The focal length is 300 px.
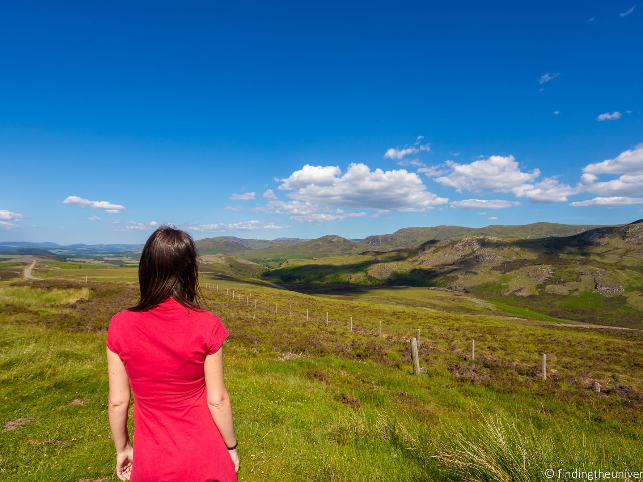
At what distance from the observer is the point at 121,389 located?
2.56 m

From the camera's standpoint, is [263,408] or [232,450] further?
[263,408]

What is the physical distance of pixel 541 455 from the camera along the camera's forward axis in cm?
430

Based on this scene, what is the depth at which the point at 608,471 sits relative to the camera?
14.2 ft

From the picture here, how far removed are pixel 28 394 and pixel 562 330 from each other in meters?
72.4

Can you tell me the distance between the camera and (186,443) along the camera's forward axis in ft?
8.30

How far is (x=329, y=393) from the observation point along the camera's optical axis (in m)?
10.9

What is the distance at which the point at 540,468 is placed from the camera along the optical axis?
162 inches

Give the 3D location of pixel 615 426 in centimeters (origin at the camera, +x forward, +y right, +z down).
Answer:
(1110, 1077, 685)

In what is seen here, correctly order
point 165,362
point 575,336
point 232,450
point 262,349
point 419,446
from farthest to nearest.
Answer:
point 575,336 > point 262,349 > point 419,446 > point 232,450 > point 165,362

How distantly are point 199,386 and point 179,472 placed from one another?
2.29 ft

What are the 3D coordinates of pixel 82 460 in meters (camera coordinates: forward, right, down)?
(5.34, -4.31, 3.99)

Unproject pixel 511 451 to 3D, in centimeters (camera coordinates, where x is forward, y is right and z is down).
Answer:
(444, 279, 312)

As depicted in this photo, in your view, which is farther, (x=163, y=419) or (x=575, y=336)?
(x=575, y=336)

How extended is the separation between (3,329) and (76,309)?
11.7m

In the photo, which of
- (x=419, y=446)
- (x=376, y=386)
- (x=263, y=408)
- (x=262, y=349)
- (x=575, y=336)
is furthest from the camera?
(x=575, y=336)

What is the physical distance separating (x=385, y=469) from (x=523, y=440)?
2.39 meters

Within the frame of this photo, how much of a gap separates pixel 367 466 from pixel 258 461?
2048mm

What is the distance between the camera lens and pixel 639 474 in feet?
14.2

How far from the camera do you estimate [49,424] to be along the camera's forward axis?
636 centimetres

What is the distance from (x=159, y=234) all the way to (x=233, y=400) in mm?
7917

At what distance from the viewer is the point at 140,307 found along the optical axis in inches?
100

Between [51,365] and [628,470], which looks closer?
[628,470]
